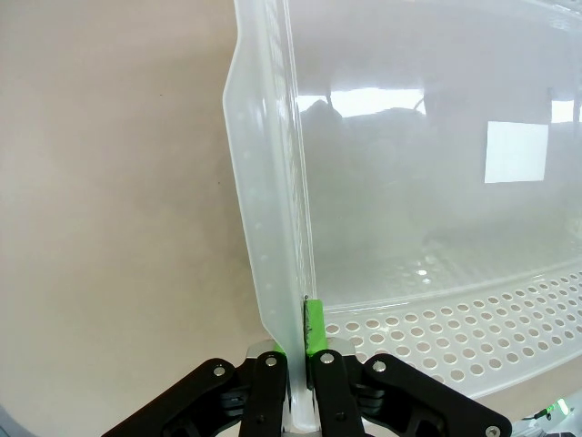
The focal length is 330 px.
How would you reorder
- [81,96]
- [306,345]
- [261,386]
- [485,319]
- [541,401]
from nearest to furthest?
1. [261,386]
2. [306,345]
3. [81,96]
4. [485,319]
5. [541,401]

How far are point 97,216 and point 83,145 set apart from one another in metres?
0.042

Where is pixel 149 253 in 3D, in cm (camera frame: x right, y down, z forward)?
(-8.1, 1.7, 17.8)

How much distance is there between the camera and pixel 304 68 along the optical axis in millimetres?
141

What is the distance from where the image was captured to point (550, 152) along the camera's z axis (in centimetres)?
15.7

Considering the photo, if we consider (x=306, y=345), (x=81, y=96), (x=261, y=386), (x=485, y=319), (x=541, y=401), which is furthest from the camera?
(x=541, y=401)

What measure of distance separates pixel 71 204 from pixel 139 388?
0.155 metres

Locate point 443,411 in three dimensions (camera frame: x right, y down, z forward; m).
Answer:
(0.039, 0.049, 0.069)

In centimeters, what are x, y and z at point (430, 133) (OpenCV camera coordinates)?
(7.1, -4.6, 15.4)

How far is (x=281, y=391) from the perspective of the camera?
0.280ft

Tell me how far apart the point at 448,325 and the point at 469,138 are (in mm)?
108

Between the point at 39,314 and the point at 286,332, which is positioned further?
the point at 39,314

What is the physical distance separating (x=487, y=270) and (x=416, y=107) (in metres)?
0.120

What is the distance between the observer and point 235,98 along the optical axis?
0.081 metres

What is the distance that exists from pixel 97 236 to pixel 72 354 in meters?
0.124

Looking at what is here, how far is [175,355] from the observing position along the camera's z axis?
20.8 cm

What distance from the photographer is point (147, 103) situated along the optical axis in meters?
0.146

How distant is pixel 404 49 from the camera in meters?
0.137

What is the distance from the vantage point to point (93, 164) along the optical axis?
0.514 ft

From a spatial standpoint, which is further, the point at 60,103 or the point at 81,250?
the point at 81,250

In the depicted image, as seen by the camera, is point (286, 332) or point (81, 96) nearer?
point (286, 332)

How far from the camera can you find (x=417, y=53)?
0.453 ft

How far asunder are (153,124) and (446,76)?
5.86 inches
